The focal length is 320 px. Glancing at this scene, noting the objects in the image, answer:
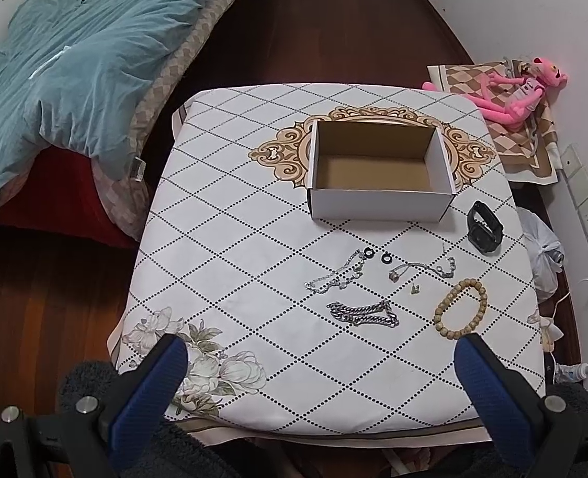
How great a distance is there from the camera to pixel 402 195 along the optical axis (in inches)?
14.36

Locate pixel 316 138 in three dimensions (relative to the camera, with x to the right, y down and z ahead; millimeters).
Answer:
(28, -133, 409)

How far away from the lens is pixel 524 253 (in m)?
0.379

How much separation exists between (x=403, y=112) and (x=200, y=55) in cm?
139.4

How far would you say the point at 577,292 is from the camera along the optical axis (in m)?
0.633

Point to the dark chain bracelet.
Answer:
(363, 314)

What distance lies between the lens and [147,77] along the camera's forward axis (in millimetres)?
588

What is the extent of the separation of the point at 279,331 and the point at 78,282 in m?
0.921

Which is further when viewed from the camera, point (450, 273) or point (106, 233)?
point (106, 233)

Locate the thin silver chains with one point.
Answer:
[336,276]

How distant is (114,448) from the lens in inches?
2.36

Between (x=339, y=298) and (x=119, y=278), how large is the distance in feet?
2.691

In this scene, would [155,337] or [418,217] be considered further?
[418,217]

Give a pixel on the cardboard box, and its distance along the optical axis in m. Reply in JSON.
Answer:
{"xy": [381, 171], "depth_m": 0.458}

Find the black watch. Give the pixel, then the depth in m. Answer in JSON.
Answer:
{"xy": [485, 229], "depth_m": 0.368}

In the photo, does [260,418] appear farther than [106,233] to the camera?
No

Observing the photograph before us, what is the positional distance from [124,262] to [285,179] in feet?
2.412

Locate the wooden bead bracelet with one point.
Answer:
(460,309)

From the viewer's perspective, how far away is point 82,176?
1.826ft

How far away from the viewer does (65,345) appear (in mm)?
829

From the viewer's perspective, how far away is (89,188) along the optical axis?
0.576m

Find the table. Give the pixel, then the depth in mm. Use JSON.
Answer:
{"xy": [234, 232], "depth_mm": 435}

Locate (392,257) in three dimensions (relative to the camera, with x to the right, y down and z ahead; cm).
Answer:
(12.6, 2.4, 39.8)
